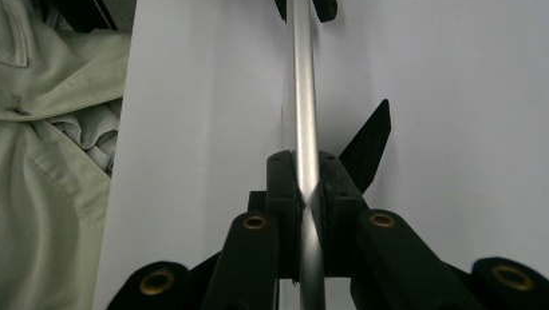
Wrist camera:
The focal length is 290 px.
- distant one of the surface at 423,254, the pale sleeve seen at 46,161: pale sleeve seen at 46,161
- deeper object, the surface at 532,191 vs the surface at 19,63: surface at 19,63
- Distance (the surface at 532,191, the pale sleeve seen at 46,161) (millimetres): 420
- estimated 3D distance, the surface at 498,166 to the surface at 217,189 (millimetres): 232
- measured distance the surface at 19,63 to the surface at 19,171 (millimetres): 109
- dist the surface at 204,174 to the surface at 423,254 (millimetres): 216
